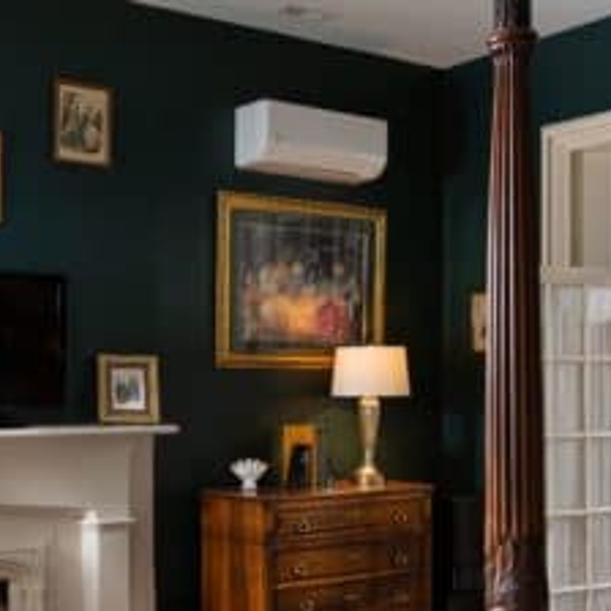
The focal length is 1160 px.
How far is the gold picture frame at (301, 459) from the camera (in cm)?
524.6
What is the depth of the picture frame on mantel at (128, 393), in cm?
478.5
